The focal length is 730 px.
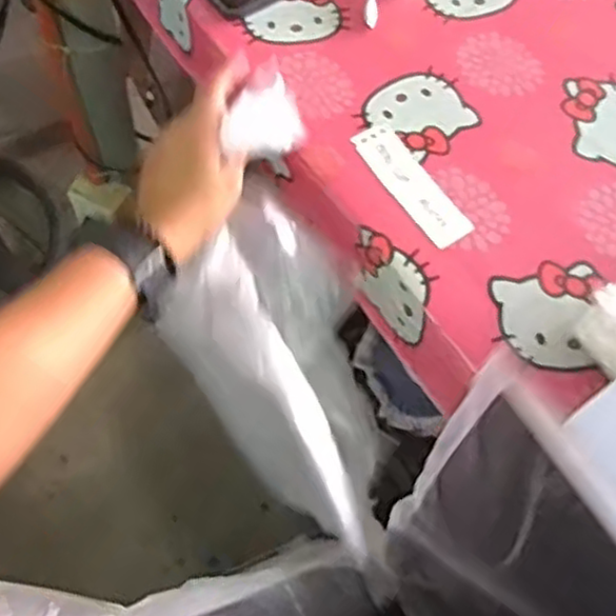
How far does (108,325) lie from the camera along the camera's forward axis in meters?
0.438

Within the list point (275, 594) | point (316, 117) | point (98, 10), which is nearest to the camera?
point (275, 594)

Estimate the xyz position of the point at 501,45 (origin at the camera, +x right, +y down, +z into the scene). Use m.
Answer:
(0.155, -0.210, 0.571)

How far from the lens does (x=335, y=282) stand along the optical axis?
504mm

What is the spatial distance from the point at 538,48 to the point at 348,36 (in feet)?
0.499

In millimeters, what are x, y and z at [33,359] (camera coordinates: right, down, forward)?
(-152, 28, 402)

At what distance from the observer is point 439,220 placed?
497 millimetres

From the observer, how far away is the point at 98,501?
4.170 feet

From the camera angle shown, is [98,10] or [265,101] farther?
[98,10]

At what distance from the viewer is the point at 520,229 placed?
0.500 m

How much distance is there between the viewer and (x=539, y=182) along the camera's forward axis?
517 mm

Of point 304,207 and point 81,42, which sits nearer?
point 304,207

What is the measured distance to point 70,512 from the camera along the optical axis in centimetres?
125.1

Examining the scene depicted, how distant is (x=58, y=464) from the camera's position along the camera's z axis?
1.246 metres

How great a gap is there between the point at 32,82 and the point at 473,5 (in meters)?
1.167

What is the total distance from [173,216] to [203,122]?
6.7cm

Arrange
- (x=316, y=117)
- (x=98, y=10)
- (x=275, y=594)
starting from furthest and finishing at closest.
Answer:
(x=98, y=10) > (x=316, y=117) > (x=275, y=594)

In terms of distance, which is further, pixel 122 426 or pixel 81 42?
pixel 122 426

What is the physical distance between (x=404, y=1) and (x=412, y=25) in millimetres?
27

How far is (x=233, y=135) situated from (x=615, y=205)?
0.882 ft

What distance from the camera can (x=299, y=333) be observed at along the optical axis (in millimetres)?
491

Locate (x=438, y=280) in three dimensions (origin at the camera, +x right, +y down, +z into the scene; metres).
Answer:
(0.085, -0.019, 0.480)

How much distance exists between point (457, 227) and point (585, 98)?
0.162 m
